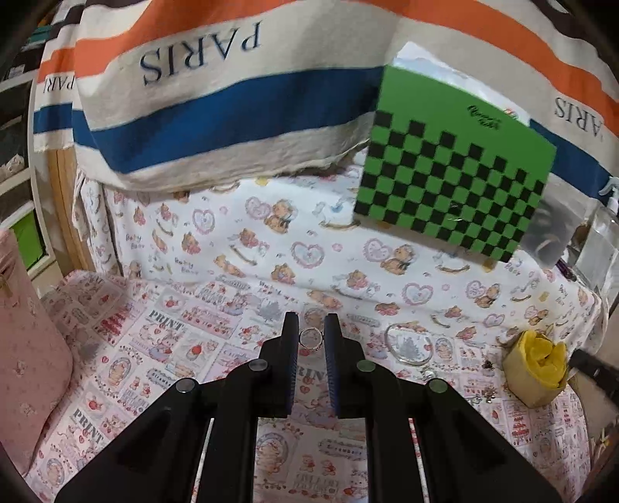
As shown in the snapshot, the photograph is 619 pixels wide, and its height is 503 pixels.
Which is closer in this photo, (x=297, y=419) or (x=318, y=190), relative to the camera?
(x=297, y=419)

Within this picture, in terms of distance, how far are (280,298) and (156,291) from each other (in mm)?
170

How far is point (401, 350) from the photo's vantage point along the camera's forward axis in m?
0.254

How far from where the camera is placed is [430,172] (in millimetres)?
164

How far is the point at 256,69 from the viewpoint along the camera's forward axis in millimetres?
159

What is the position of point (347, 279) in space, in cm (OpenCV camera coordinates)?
(4.4, 2.4, 26.1)

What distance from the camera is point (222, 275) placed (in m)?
0.312

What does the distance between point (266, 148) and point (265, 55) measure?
0.096 m

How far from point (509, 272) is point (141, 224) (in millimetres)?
532

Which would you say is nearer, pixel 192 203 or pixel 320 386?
pixel 320 386

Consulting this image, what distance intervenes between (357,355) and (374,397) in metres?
0.025

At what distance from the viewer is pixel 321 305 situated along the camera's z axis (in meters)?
0.301

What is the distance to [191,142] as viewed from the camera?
0.198m

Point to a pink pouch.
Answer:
(27, 348)

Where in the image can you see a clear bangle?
(409, 344)

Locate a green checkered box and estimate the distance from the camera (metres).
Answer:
[456,170], 0.155 metres

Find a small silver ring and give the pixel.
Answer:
(311, 338)

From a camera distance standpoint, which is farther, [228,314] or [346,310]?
[346,310]

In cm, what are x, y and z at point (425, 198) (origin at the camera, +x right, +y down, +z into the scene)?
(9.9, -5.0, 17.7)

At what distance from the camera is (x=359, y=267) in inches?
9.87

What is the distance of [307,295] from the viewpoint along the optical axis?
30.0cm
